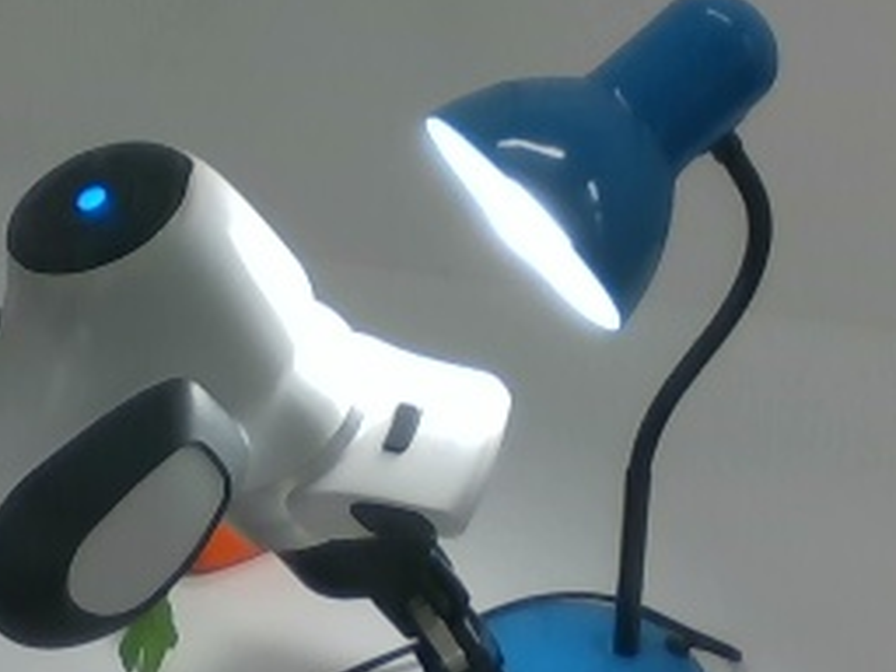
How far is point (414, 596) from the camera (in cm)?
88.2
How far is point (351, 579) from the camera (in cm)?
86.7
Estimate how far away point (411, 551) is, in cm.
86.7
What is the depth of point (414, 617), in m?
0.890
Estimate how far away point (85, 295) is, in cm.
72.3
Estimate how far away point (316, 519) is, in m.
0.816
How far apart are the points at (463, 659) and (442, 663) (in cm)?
0.9
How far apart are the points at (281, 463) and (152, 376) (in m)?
0.082
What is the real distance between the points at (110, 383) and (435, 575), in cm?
23.9
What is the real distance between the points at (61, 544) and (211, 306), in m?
0.098
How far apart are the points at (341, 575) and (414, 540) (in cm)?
3.3
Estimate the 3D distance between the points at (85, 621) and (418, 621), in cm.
19.5
